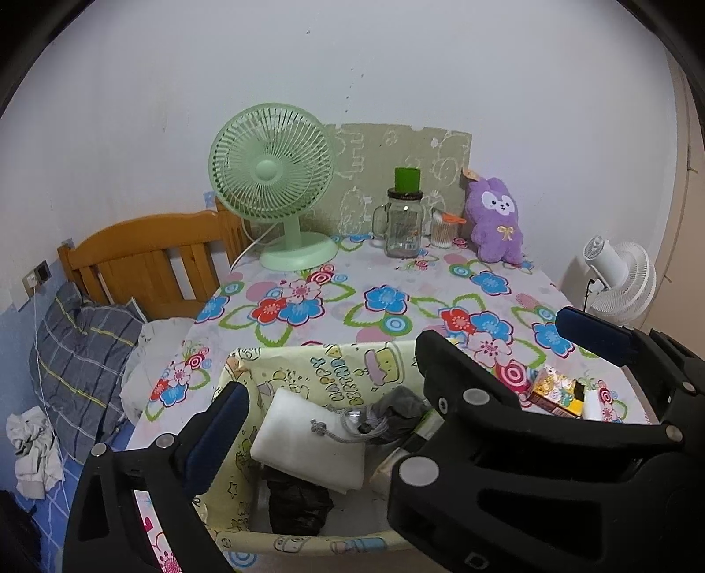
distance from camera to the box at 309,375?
The depth is 22.5 cm.
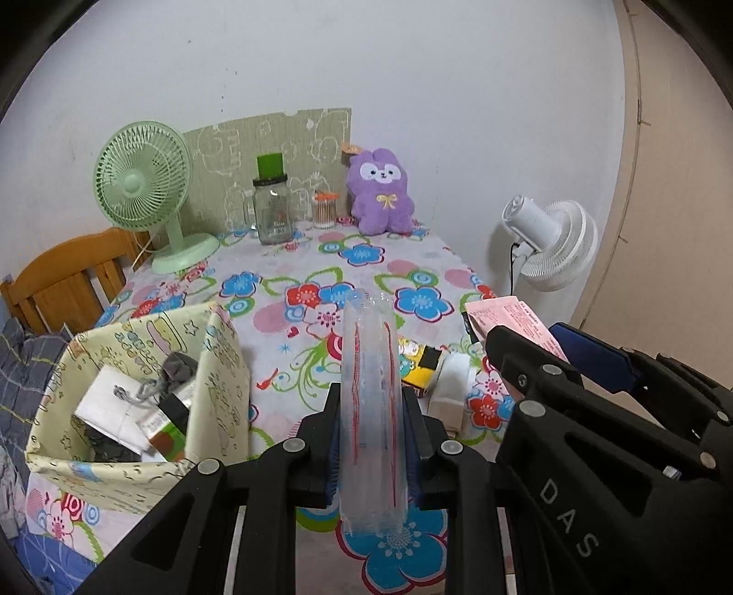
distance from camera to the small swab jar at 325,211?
The depth is 59.6 cm.
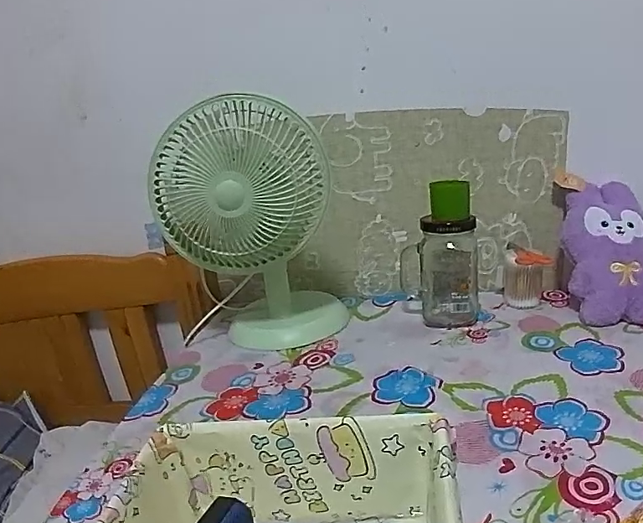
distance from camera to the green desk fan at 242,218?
The depth is 58.5 cm.
